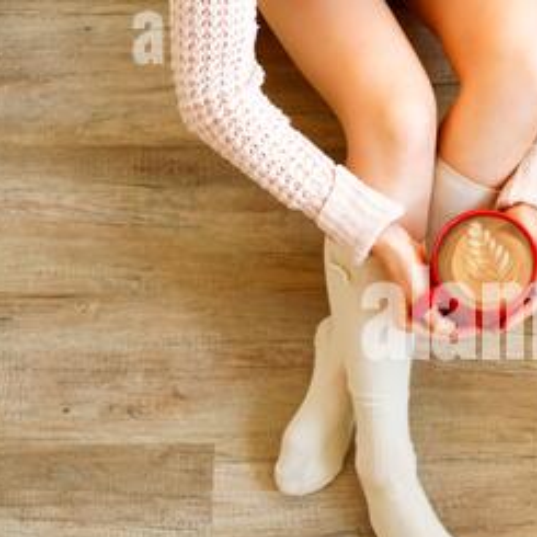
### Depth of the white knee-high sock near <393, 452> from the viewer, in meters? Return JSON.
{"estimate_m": 1.621}

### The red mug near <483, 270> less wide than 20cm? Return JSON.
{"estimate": true}

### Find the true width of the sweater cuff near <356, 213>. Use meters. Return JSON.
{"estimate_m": 0.090}

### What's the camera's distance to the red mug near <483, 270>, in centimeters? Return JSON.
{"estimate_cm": 144.7}

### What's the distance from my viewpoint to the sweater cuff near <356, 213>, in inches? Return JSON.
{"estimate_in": 58.1}

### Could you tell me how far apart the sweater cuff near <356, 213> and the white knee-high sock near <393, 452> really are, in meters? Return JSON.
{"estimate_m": 0.287}

